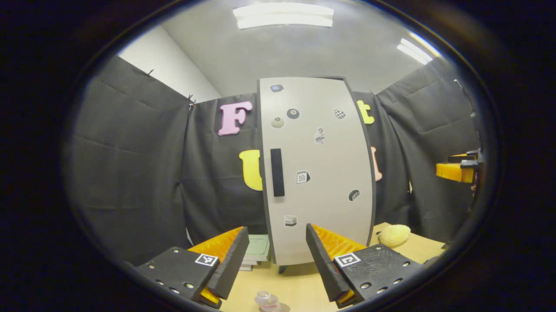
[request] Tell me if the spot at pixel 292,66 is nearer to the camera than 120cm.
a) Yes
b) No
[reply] b
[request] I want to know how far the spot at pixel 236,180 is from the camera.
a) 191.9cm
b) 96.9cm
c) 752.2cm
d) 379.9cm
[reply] b
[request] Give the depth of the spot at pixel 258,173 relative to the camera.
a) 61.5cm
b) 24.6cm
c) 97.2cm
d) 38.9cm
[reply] c
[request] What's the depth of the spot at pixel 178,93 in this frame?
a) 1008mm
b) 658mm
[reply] a
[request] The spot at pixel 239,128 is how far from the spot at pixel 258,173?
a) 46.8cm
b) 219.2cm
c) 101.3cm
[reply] a
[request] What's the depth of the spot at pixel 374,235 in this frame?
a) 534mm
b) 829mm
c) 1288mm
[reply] a
